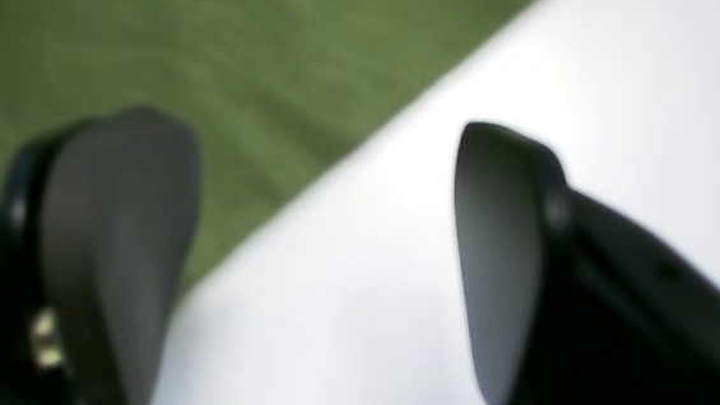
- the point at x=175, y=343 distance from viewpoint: 19 cm
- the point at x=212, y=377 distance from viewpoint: 19 cm
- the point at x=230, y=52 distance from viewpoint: 20 cm
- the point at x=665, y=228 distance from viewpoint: 19 cm
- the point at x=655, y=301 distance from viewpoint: 7 cm
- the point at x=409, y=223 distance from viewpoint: 19 cm
